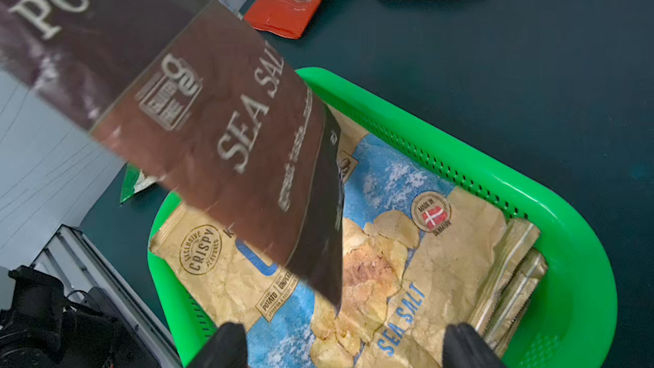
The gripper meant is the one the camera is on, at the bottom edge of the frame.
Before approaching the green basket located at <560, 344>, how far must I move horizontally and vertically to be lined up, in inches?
5 to the right / 4 down
